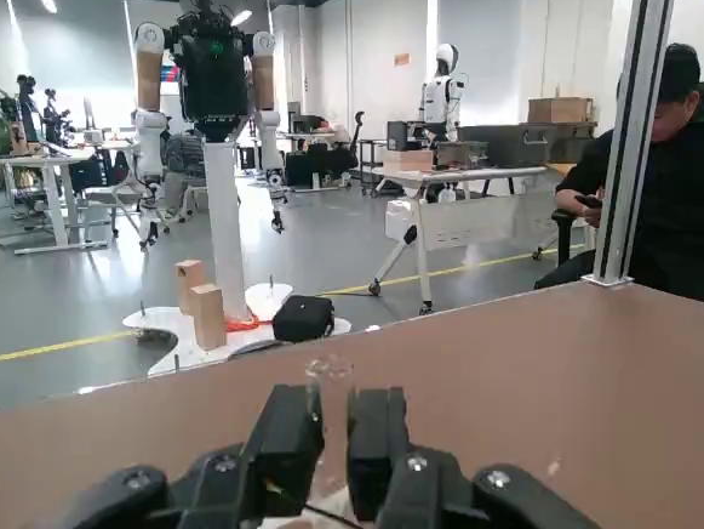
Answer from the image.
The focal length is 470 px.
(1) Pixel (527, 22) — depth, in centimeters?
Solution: ~466.5 cm
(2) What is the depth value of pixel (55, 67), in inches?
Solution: ~232.1 in
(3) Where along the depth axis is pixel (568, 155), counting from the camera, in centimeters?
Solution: ~275.3 cm
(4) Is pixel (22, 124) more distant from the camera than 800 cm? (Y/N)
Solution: N
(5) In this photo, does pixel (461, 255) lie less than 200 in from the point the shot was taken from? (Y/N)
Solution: Y
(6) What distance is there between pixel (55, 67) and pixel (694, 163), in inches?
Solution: ~271.7 in
